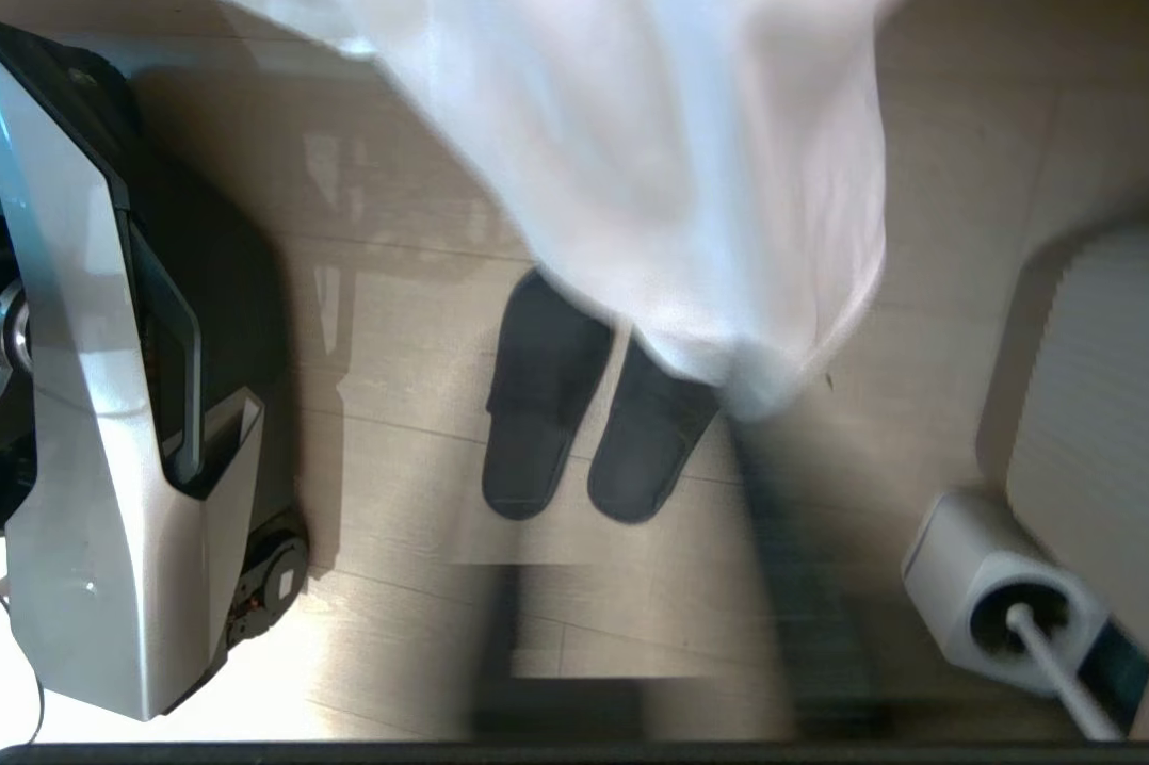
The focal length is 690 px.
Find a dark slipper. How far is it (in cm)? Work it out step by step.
Pixel: (553, 340)
Edges: (492, 383), (581, 418)
Apparent span = √((581 - 492)² + (418 - 383)²) = 96 px
Physical span ≈ 10.5 cm
Depth = focal length × physical span / apparent span = 690 × 10.5 / 96 = 75.5 cm
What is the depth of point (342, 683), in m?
0.933
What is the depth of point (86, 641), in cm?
64.5
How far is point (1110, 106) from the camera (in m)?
0.579
